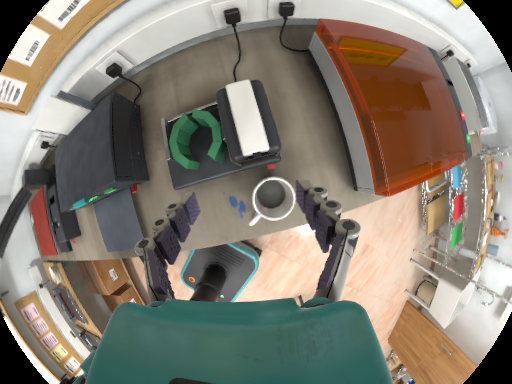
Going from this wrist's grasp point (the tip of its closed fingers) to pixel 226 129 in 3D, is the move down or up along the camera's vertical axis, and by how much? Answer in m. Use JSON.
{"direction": "up", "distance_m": 0.118}

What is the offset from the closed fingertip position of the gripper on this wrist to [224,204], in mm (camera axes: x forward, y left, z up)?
(262, 68, -22)

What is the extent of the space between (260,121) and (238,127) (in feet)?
0.122

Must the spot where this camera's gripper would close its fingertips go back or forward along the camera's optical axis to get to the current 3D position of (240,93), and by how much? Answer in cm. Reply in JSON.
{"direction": "forward", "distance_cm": 10.8}

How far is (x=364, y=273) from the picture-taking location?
1.324 meters

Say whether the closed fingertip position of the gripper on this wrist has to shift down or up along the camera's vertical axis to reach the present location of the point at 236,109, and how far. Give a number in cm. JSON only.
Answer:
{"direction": "up", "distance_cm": 14.6}

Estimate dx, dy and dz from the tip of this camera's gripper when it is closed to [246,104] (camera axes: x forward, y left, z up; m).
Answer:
(0.110, 0.006, 0.155)

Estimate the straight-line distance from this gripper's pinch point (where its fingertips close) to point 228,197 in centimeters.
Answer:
26.7

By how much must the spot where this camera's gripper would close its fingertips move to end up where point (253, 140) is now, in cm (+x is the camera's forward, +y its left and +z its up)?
(11.5, -0.5, 9.1)

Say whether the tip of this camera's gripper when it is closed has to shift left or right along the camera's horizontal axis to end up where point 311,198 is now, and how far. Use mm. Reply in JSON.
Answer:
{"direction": "right", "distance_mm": 49}

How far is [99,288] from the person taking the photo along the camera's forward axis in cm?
87.5

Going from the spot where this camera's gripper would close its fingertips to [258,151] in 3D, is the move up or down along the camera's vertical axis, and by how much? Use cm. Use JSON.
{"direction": "up", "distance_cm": 7.3}

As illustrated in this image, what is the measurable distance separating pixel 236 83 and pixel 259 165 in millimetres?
155

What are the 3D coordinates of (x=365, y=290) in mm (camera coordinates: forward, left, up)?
(1340, -1170, -1052)

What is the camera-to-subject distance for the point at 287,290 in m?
1.353

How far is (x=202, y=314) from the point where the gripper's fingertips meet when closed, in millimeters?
114

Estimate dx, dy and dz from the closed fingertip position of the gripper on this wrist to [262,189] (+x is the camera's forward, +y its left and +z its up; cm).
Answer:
(25.1, -2.5, 1.4)

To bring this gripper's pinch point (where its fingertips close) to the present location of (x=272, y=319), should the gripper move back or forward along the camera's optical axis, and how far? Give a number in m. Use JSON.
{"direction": "back", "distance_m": 0.115}

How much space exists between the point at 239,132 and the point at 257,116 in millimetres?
40

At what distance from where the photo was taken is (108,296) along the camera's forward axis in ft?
3.278
